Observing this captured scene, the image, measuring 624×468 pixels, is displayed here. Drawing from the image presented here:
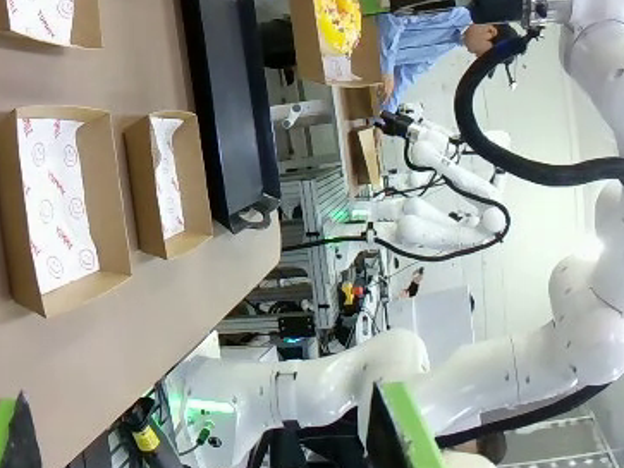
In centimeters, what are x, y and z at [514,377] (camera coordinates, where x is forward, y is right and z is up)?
(84.3, 29.1, -20.3)

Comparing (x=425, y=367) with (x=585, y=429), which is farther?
(x=585, y=429)

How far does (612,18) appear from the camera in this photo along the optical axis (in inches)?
22.56

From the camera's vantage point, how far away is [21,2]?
1.370 ft

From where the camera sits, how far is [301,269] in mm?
2631

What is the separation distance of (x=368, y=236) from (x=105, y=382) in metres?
2.290

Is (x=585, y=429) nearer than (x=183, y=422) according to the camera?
No

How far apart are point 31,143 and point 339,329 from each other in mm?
2434

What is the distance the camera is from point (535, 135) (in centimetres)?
426.6

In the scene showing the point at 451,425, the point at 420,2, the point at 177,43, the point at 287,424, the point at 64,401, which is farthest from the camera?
the point at 287,424

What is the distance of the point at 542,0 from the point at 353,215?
2355 millimetres

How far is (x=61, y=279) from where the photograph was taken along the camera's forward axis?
0.457 meters

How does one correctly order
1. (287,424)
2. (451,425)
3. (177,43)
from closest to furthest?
(177,43) < (451,425) < (287,424)

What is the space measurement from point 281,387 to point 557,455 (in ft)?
13.679

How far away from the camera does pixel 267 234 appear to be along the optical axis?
3.536ft

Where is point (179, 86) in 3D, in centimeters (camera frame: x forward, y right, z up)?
(75.3, -16.3, 18.4)

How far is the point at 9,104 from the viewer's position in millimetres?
417

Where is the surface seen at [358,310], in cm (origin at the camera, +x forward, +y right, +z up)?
(290.3, 22.1, -35.6)

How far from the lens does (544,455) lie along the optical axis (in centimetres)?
442.8

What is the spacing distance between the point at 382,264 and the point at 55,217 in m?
2.753

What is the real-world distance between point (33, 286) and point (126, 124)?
0.868 ft

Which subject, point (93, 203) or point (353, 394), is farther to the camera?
point (353, 394)

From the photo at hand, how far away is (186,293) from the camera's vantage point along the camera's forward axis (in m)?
0.721
